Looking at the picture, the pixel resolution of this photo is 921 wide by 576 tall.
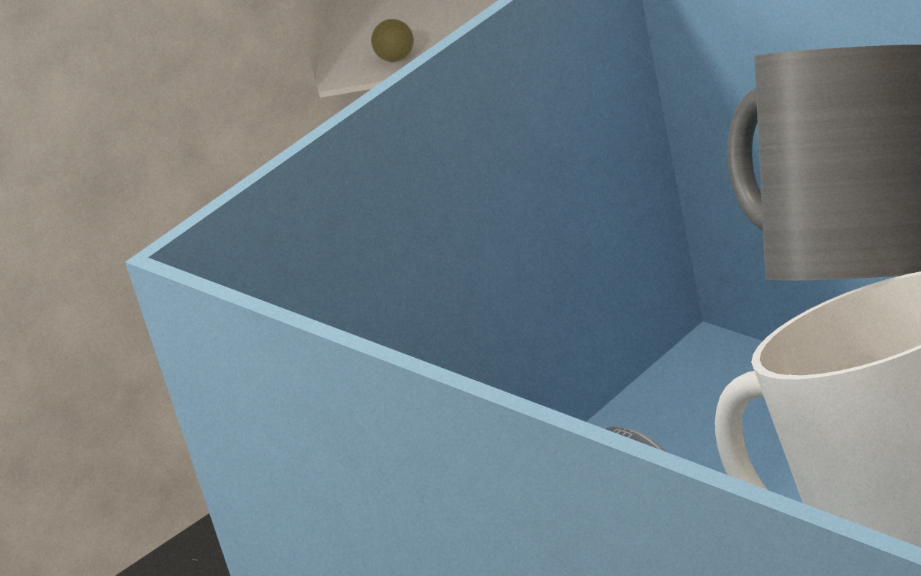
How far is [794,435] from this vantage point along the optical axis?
860 millimetres

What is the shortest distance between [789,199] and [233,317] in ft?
0.679

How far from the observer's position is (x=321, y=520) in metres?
0.952

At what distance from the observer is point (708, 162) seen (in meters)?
1.152

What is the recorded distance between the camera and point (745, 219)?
115.6cm

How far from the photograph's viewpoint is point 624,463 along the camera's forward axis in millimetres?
791

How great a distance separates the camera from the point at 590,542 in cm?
83.0

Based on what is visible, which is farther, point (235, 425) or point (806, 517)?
point (235, 425)

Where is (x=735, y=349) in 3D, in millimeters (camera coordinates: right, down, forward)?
(131, 29, 1194)

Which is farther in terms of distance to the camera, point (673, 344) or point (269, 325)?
point (673, 344)

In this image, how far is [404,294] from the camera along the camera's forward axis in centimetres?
105.7

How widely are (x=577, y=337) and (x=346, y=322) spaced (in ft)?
0.501

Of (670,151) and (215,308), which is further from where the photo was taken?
(670,151)

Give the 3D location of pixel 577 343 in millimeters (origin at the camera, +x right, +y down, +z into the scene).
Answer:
(54, 25, 1152)

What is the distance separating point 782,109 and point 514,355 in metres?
0.243

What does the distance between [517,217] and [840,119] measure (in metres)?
0.225

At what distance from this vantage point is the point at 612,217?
45.17 inches
